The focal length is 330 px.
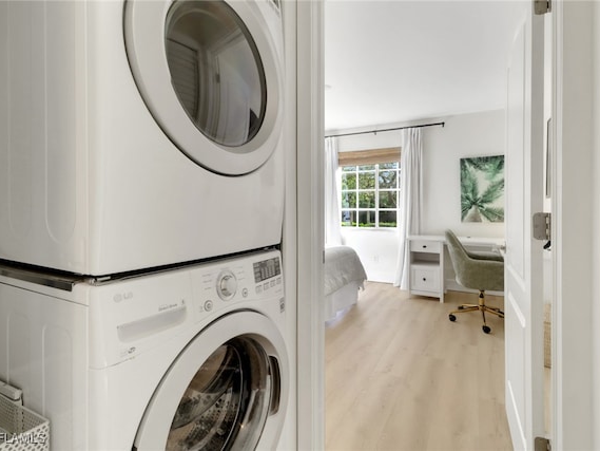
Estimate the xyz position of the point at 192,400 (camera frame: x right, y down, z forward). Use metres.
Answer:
(-0.27, 0.43, 0.83)

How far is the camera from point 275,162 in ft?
3.46

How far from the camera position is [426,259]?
14.4 ft

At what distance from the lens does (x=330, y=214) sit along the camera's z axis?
5.30 meters

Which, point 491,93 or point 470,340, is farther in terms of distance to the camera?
point 491,93

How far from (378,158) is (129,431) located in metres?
4.75

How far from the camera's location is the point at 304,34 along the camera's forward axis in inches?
49.0

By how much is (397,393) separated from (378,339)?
2.75 feet

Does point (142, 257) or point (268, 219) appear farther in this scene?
point (268, 219)

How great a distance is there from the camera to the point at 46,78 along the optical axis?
25.9 inches

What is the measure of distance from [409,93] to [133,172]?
3.54m

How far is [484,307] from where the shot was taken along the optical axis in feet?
10.6

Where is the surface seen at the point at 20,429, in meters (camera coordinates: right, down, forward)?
(-0.59, 0.43, 0.71)

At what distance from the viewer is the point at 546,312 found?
241 centimetres

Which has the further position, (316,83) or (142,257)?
(316,83)

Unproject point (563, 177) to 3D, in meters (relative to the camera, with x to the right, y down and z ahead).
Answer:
(0.74, -0.13, 0.90)

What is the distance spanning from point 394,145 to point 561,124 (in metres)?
4.09

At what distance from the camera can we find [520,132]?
131cm

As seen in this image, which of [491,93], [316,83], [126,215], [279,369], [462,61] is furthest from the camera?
[491,93]

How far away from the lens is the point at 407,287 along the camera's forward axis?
434 centimetres

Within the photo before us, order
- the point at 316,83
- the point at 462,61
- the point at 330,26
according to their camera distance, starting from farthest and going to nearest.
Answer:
the point at 462,61 → the point at 330,26 → the point at 316,83

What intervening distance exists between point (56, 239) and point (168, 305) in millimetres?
249

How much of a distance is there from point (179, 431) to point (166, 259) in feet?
1.43
